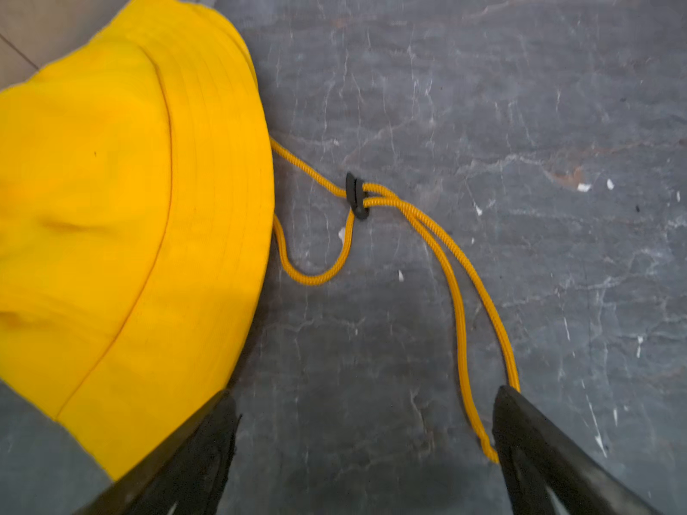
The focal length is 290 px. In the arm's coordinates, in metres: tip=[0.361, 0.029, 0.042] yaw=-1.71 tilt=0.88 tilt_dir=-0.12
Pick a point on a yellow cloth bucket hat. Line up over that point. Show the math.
Yellow cloth bucket hat: at (114, 163)
Going straight down, the gripper lands at: (366, 403)
Offset right in the picture ≈ -0.122 m
Offset up in the picture ≈ 0.101 m
Picture right, in the arm's axes = (cos(yaw), sin(yaw)) = (cos(-1.71), sin(-1.71)) = (-0.139, -0.990)
Picture up, in the arm's axes = (-sin(yaw), cos(yaw)) = (0.990, -0.139)
Move = offset right · picture right + offset up · picture up = -0.122 · (-0.139, -0.990) + 0.101 · (0.990, -0.139) = (0.117, 0.107) m
Goal = tip + move = (0.361, 0.029) + (0.117, 0.107) = (0.478, 0.136) m
Length of the move = √(0.117² + 0.107²) = 0.159 m
Already lined up (within 0.02 m)? 0.159 ≥ 0.02, so no
